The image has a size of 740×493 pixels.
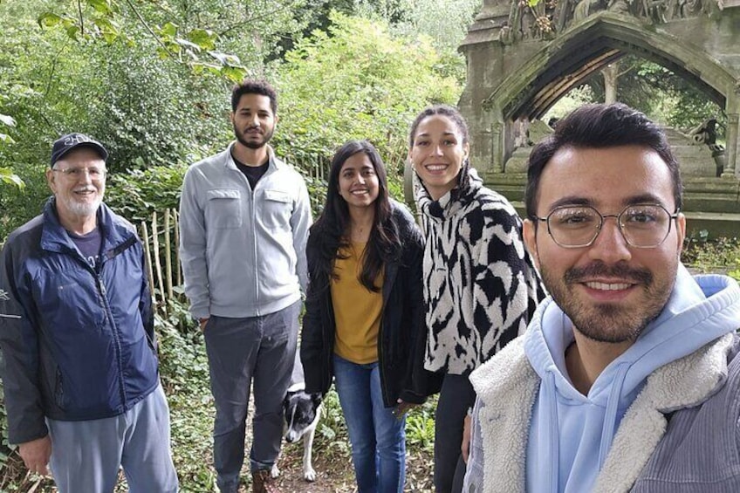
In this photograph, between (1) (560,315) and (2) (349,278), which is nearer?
(1) (560,315)

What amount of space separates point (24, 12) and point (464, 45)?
35.9 ft

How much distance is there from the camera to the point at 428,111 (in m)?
2.53

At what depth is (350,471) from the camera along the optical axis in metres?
3.83

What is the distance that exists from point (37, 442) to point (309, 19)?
14.7 metres

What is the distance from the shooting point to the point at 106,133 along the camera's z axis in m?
7.92

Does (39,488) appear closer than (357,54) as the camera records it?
Yes

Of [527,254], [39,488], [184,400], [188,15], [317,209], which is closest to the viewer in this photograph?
[527,254]

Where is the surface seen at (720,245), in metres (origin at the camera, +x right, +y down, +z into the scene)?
(4.79, -0.01, 7.60)

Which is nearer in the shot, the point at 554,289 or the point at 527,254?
the point at 554,289

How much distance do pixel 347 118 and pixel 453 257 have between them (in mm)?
9177

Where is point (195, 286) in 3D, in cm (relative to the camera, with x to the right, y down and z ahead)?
(-97, 22, 310)

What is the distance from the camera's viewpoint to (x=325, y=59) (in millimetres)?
14680

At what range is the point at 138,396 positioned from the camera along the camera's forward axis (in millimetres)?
2562

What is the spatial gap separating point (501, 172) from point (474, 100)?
1.34m

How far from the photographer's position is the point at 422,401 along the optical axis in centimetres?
268

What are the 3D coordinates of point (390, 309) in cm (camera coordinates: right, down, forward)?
(10, 30, 269)

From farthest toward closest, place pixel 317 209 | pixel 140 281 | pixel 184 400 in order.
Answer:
pixel 317 209, pixel 184 400, pixel 140 281

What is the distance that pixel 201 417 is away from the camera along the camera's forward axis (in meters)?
4.57

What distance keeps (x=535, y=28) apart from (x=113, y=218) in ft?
26.6

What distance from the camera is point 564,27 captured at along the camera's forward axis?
28.6 ft

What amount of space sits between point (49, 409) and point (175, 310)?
317 centimetres

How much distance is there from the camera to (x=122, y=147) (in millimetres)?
7980
